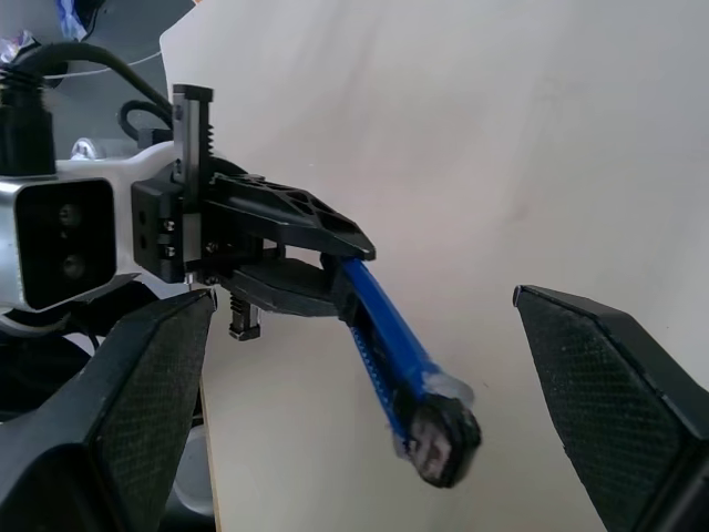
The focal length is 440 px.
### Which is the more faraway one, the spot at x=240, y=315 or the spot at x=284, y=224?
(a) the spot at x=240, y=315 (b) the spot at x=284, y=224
a

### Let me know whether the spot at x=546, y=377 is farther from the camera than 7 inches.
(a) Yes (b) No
b

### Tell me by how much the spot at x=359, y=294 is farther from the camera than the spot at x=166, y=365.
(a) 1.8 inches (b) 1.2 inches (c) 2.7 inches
a

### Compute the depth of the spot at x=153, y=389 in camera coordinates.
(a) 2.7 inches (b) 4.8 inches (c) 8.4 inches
a

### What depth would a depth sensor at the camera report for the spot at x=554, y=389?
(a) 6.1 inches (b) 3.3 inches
b

